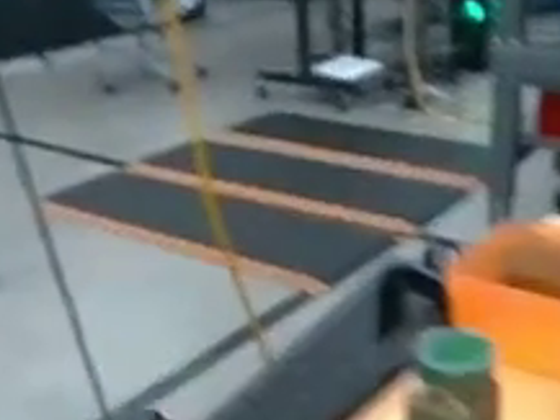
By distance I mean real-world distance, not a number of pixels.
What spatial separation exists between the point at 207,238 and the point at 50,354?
0.846m

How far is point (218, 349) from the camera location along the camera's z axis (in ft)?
7.558

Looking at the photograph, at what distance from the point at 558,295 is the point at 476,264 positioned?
0.088m

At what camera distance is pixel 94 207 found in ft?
11.099

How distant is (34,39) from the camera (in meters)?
5.585

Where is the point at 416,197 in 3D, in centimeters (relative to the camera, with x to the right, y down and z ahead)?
(53.9, -4.5, 328.1)

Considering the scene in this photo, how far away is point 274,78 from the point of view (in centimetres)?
490.0

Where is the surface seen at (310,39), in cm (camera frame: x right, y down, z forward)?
(18.7, -94.9, 489.5)

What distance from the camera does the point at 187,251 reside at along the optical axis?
2948 millimetres

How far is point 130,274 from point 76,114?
2087mm

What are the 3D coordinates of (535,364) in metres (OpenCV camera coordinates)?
(0.189, 0.114, 0.597)

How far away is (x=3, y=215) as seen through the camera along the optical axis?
11.070 ft

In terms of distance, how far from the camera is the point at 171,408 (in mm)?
2050

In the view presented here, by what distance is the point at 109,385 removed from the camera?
2174 millimetres

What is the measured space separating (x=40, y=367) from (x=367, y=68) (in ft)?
9.665

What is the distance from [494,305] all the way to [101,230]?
2677mm

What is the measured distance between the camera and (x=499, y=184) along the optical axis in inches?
99.27
